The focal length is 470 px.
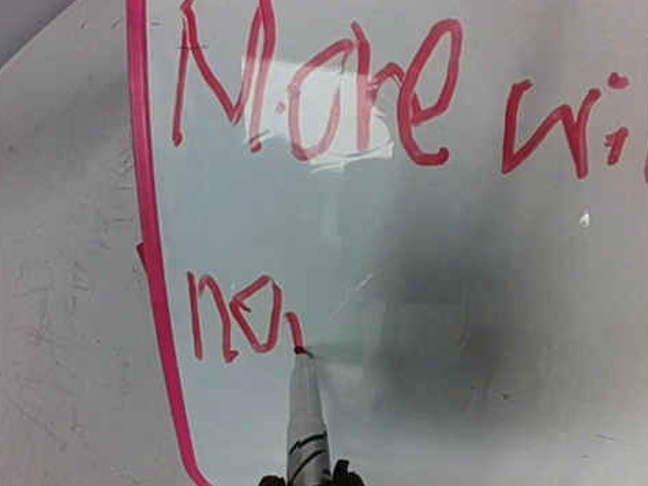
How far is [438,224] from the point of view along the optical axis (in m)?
0.118

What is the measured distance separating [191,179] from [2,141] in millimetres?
408

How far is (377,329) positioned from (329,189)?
42 mm

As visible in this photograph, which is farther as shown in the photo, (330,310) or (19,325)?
(19,325)

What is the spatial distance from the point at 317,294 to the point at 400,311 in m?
0.024

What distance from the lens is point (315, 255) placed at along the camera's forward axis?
0.128 meters

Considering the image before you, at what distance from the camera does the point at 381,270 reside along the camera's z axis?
125mm

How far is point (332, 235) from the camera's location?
0.125 m

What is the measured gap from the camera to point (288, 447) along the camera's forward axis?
101mm

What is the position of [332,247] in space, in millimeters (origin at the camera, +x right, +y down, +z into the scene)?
(2, 1, 126)

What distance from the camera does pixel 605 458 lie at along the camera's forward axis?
0.131 metres

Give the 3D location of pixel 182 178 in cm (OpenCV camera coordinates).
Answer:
(-4.0, -1.9, 12.8)

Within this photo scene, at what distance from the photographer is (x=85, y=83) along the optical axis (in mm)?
422

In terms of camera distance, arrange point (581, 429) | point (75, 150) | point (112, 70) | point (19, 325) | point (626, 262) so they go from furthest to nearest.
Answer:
point (112, 70) → point (75, 150) → point (19, 325) → point (581, 429) → point (626, 262)

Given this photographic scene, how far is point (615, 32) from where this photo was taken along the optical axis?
3.57 inches

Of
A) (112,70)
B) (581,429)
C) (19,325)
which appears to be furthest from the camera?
(112,70)

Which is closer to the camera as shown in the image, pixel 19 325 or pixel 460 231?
pixel 460 231

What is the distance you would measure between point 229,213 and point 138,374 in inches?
6.55

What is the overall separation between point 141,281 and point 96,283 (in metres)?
0.035

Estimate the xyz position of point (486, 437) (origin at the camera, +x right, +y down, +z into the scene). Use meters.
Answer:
(0.053, 0.062, 0.137)

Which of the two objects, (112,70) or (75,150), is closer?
(75,150)

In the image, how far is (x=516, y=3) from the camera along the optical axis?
0.095m

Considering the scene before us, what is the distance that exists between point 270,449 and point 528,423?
3.56 inches
